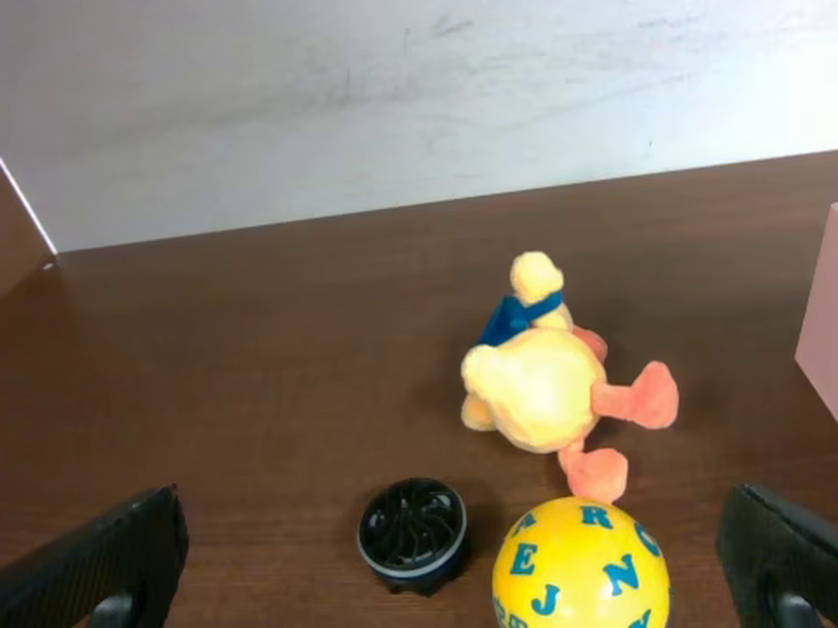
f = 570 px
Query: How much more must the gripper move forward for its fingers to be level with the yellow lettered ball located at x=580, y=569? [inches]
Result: 2.9 inches
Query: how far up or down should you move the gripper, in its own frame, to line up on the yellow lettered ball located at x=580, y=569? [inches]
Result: Down 4.0 inches
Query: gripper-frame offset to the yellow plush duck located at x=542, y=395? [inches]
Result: Right 1.7 inches, down 3.5 inches, forward 6.6 inches
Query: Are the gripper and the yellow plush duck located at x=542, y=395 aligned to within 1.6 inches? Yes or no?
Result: No
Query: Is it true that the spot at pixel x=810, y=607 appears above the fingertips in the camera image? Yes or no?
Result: No
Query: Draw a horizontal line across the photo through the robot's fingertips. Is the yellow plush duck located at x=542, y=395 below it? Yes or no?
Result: No
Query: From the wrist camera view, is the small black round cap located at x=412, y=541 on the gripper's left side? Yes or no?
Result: Yes
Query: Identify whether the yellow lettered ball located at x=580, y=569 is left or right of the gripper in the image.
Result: Right
